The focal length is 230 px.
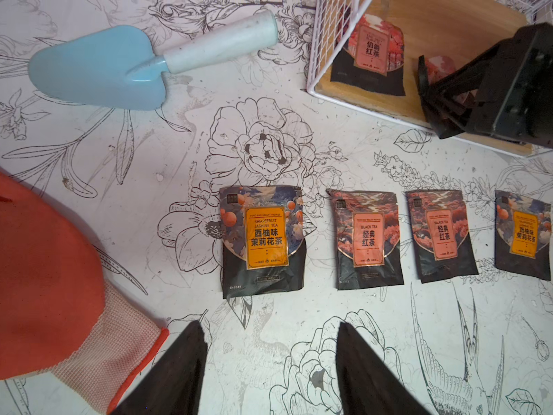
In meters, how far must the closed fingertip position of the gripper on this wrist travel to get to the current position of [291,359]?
0.134

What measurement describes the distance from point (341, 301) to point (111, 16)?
32.1cm

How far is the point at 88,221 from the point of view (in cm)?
18.0

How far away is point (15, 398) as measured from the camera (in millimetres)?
156

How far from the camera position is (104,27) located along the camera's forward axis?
0.199 metres

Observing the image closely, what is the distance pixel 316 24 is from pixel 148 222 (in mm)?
244

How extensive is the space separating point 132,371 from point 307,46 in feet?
1.026

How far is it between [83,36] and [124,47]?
3.6cm

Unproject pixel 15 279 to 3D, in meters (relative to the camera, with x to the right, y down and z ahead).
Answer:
(-0.181, 0.047, 0.157)

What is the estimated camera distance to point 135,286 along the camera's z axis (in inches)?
7.21

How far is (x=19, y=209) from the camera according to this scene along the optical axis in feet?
0.533

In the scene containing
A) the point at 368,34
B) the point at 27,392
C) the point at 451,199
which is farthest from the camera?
the point at 451,199

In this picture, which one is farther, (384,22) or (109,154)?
(384,22)

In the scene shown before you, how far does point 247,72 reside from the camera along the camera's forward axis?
0.744ft

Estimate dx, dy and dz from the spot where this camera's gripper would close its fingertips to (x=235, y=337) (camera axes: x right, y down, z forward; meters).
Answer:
(-0.033, 0.054, 0.101)

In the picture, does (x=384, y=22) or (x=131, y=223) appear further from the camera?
(x=384, y=22)

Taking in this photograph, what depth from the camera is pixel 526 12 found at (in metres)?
0.337

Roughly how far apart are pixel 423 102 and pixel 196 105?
0.757 feet

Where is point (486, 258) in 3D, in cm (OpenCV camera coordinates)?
(24.1, 5.5, 27.3)

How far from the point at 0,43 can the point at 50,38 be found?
34 mm

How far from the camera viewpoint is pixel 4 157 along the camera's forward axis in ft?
0.561

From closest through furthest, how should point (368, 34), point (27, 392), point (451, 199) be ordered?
point (27, 392), point (368, 34), point (451, 199)

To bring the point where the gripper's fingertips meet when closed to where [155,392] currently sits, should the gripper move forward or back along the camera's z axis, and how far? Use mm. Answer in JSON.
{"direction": "back", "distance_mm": 32}

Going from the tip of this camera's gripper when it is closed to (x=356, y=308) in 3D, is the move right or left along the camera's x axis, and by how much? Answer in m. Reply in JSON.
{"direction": "right", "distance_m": 0.078}

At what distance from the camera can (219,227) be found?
8.02 inches

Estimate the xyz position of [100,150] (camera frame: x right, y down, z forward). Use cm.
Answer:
(-14.5, -4.4, 18.7)

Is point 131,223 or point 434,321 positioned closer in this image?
point 131,223
